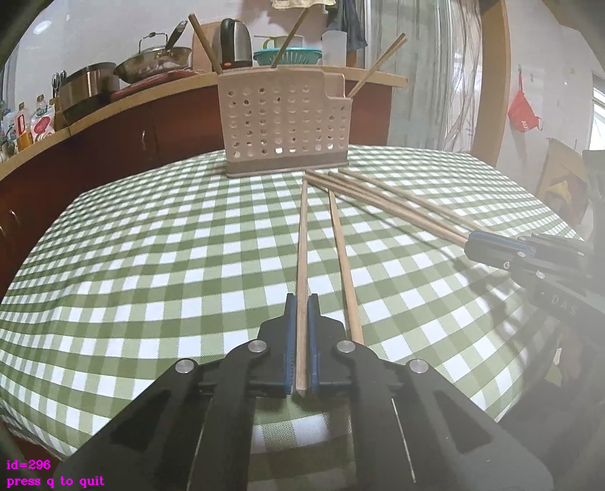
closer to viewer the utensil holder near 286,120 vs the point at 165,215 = point at 165,215
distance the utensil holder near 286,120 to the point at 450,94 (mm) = 1653
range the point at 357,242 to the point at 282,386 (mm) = 141
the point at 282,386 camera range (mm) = 65
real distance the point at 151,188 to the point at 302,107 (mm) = 254
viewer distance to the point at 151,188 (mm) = 301
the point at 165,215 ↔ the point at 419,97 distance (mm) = 1782
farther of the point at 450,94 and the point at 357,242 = point at 450,94
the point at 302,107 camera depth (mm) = 263
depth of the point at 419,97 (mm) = 1289
